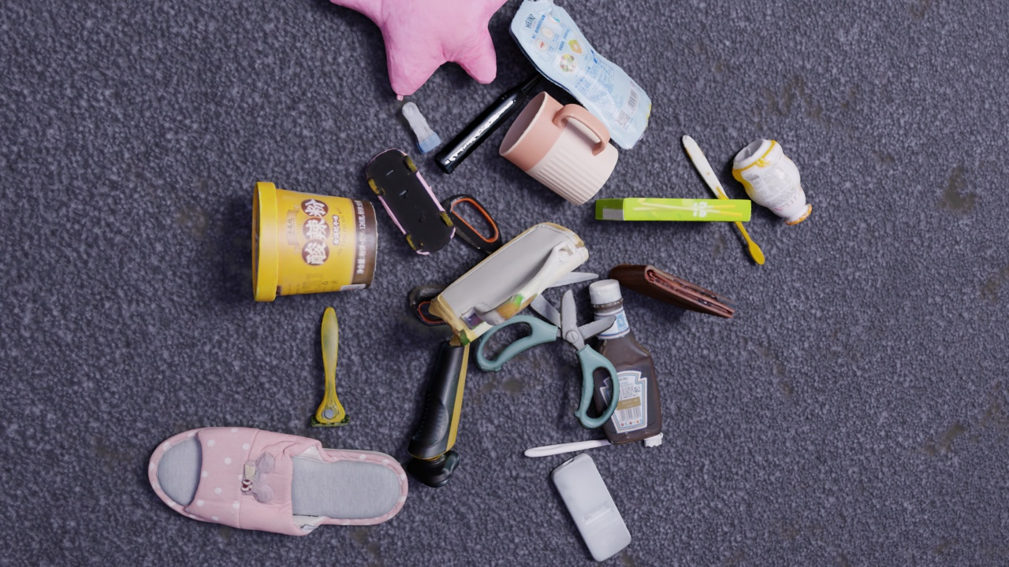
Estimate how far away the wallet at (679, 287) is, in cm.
84.1
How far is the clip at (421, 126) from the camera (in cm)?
79.2
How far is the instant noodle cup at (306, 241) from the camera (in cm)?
73.6
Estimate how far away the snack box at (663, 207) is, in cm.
83.8
